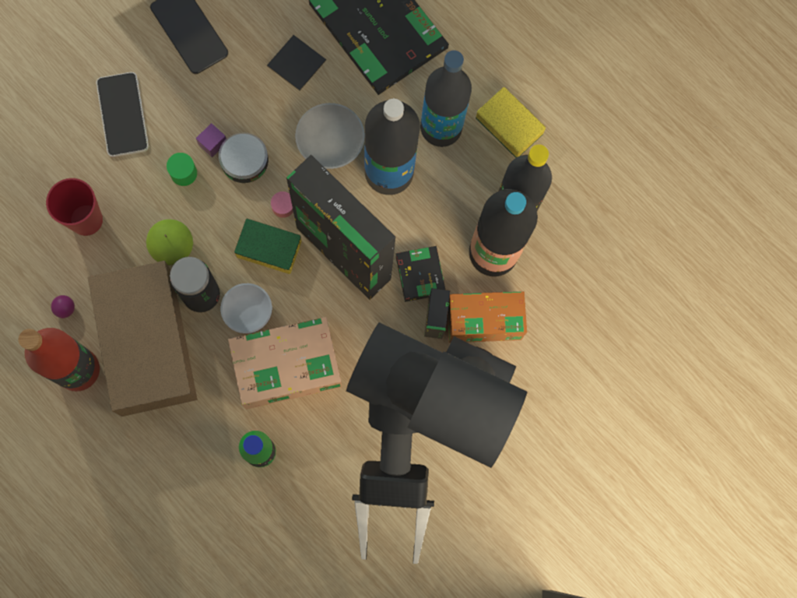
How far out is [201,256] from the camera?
6.762 feet

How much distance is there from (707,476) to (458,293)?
525 mm

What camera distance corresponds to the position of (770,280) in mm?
2083

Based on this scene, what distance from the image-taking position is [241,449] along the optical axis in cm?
188.7

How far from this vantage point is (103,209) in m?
2.073

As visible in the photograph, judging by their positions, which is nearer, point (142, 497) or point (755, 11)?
point (142, 497)

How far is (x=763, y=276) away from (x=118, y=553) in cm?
120.7

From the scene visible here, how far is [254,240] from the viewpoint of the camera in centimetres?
203.3

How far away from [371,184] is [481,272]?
24.7 centimetres

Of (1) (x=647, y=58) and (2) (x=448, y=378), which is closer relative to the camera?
(2) (x=448, y=378)

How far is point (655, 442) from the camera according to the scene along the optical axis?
6.621 ft

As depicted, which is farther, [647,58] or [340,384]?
[647,58]

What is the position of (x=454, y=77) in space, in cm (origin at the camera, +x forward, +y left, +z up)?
(186.3, -8.9, 34.9)

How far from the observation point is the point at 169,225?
2000 millimetres

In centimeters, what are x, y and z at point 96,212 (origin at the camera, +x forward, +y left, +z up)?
(199.0, 50.8, 14.5)

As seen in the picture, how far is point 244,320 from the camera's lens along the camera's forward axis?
203.6 cm

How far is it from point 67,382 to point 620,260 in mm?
965
